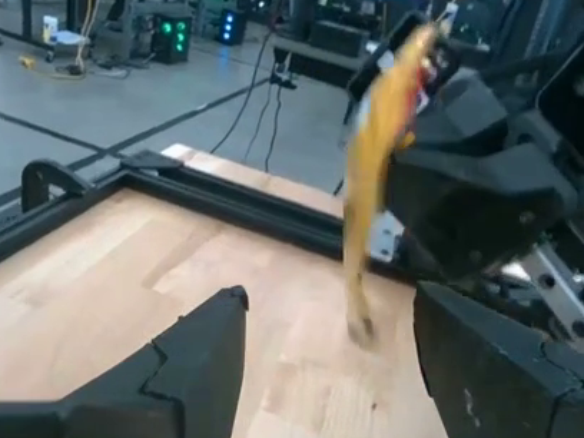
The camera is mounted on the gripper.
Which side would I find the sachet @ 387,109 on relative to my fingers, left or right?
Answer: right
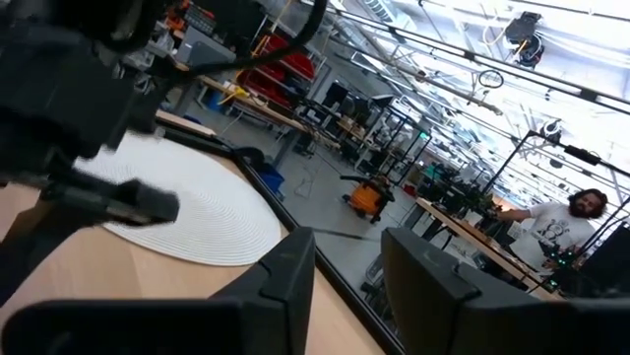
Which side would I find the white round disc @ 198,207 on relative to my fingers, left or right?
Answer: left
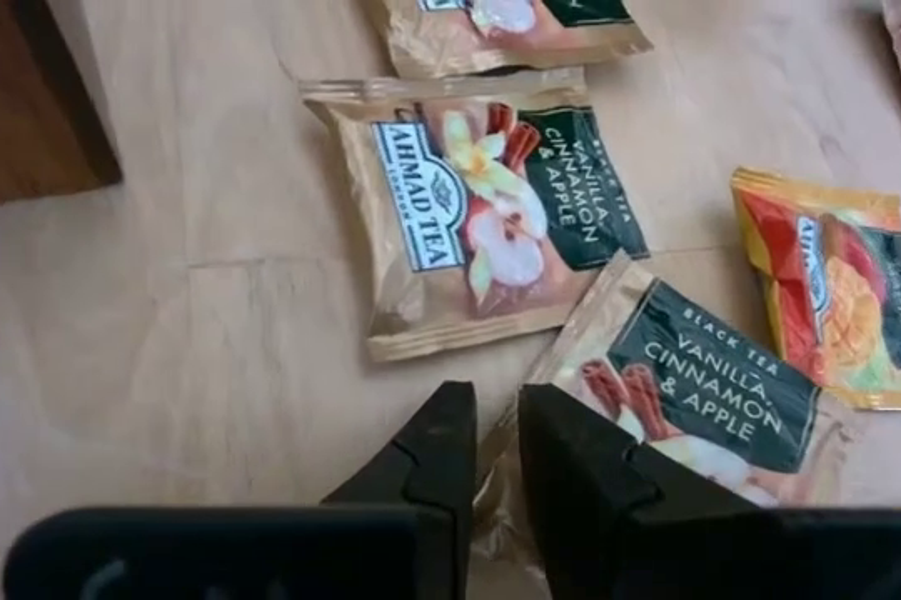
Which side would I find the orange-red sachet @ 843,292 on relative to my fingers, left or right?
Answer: right
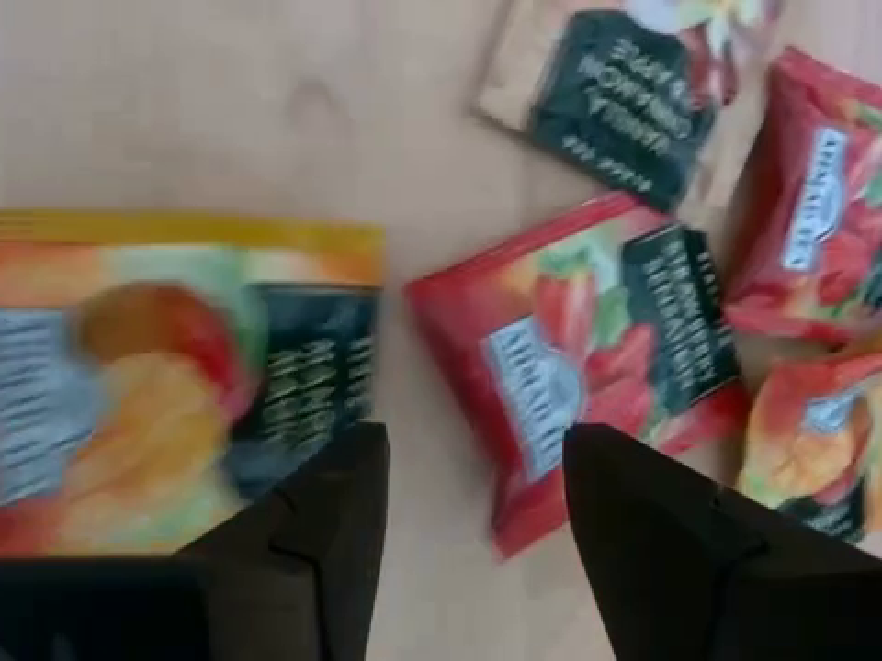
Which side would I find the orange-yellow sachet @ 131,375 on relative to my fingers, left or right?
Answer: left
